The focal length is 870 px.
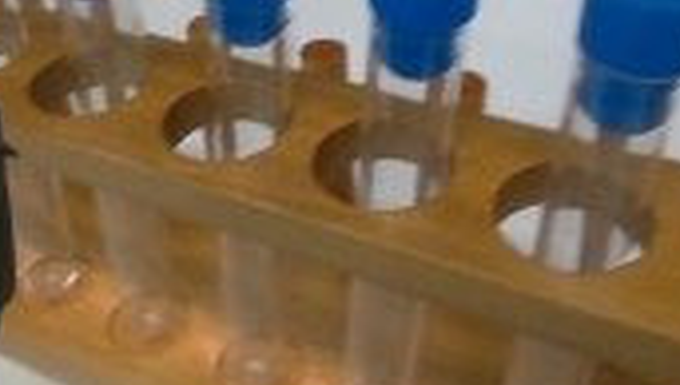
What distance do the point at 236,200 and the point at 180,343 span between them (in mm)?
78

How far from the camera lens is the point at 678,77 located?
10.5 cm

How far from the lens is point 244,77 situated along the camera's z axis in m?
0.137

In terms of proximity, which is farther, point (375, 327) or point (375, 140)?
point (375, 327)

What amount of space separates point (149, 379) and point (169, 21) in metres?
0.173

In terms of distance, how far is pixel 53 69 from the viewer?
165 millimetres

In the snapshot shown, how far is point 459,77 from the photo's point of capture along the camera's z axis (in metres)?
0.127

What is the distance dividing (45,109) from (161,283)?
0.158ft

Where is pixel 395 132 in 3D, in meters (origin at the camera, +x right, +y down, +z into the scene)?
(0.008, -0.009, 0.129)

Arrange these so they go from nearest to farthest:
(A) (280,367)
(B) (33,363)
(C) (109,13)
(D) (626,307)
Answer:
(D) (626,307) < (C) (109,13) < (A) (280,367) < (B) (33,363)

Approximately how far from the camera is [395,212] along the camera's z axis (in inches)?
5.08

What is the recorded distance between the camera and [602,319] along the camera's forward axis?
114mm

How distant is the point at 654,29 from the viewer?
100 mm

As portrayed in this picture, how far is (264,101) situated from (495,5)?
20.6 centimetres

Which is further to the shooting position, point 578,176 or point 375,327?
point 375,327

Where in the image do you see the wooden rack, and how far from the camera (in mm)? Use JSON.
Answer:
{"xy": [332, 212], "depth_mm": 130}

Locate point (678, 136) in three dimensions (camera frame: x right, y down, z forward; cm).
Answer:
(10.4, -1.7, 26.5)

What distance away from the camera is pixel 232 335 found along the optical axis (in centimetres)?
18.6
